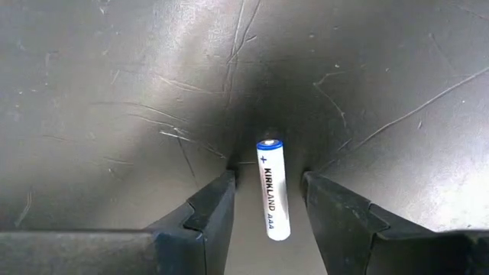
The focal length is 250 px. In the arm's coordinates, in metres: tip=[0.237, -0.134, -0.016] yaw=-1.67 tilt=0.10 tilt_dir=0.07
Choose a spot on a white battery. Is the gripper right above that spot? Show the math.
White battery: at (270, 146)
Going straight down, the gripper lands at: (269, 183)
Gap right in the image ≈ 0.000 m
Gap up in the image ≈ 0.019 m
Image right, in the arm's axes = (cos(yaw), sin(yaw)) = (cos(-1.67), sin(-1.67)) = (-0.099, -0.995)
Image up, in the arm's axes = (-sin(yaw), cos(yaw)) = (0.995, -0.099)
Move = gap right × image right + gap up × image up = 0.000 × (-0.099, -0.995) + 0.019 × (0.995, -0.099) = (0.019, -0.002) m
New position = tip + move = (0.237, -0.134) + (0.019, -0.002) = (0.256, -0.136) m
Length of the move = √(0.019² + (-0.002)²) = 0.019 m
Lined up (within 0.02 m)? 0.019 < 0.02, so yes
